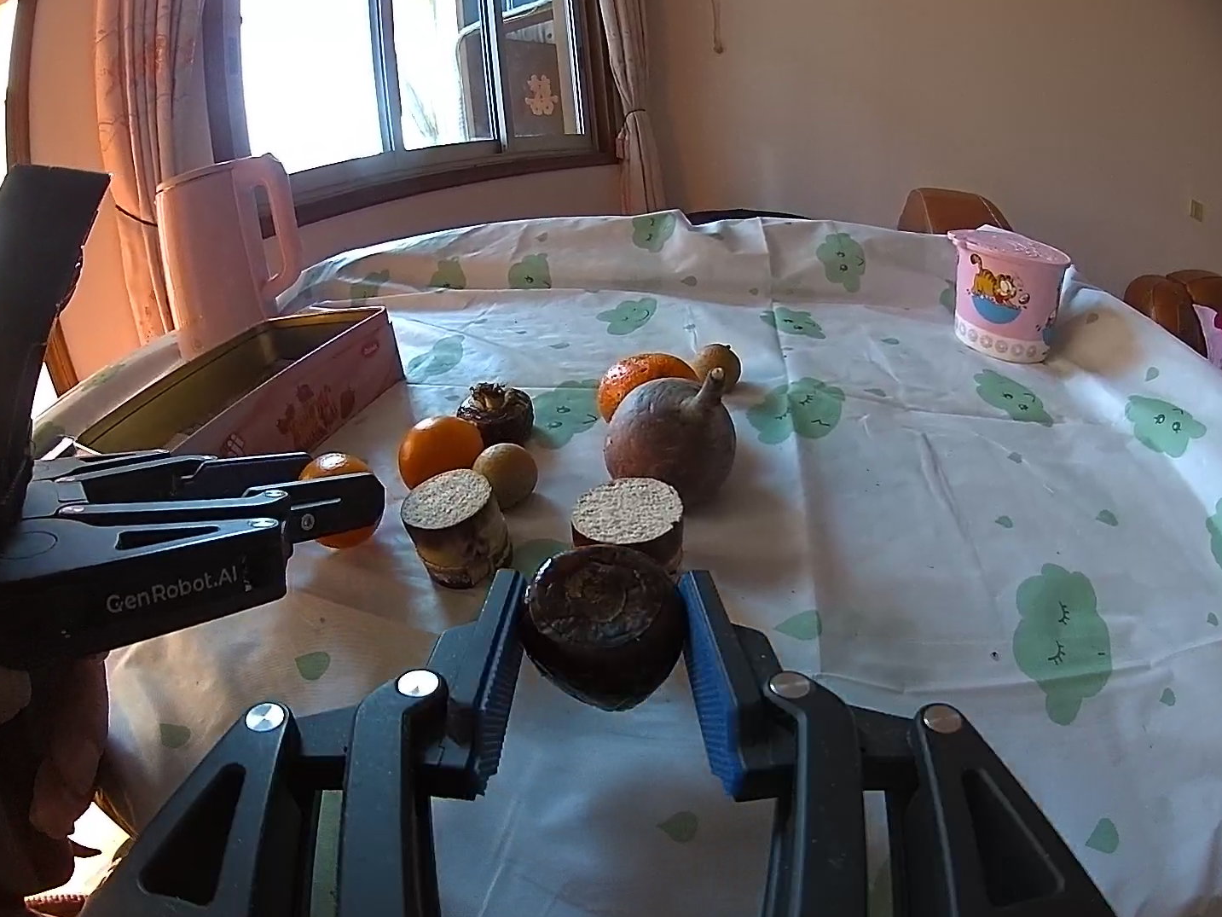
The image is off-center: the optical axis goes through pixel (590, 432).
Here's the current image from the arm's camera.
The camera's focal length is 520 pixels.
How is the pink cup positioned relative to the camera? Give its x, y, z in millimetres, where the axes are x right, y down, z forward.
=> (285, -117, 263)
